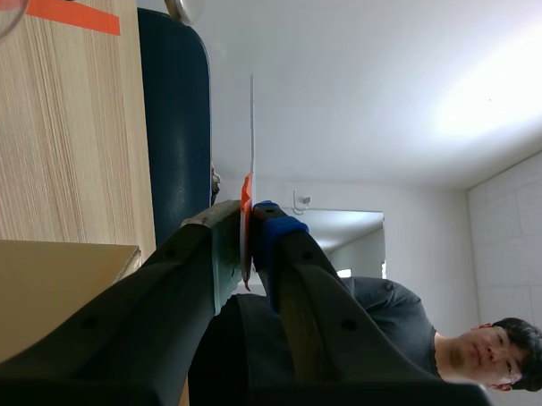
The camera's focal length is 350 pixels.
> How far away from the viewer does the spot at pixel <406, 165> sit? No need to be exact.
2.4 m.
> Compute the depth of the spot at pixel <317, 163> in camera coordinates. No need to be exact.
2.5 m.
> Tell me the distance from the camera to the spot at pixel <528, 244>. No need to be exact.
2.2 m.
> The spot at pixel <44, 305> or the spot at pixel <382, 48>, farther from camera?
The spot at pixel <382, 48>.
> Give me the depth of the spot at pixel <125, 31>. No need to be exact.
0.4 m.
> dist the spot at pixel <406, 165> to the spot at pixel <125, 31>? No need to be exact.
2.3 m.
> What depth would a depth sensor at the camera report for the spot at pixel <271, 159>? No need to be exact.
2.5 m.
